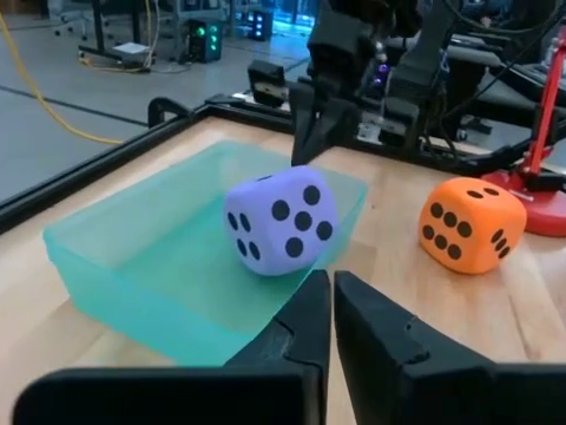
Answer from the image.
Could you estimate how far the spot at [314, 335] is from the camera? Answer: 2.6 in
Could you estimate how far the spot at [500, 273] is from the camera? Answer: 16.2 in
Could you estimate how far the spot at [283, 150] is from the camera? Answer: 24.7 in
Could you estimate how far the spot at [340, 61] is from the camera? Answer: 14.5 in
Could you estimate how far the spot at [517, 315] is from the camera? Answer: 14.1 in
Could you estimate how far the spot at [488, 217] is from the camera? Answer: 14.5 in
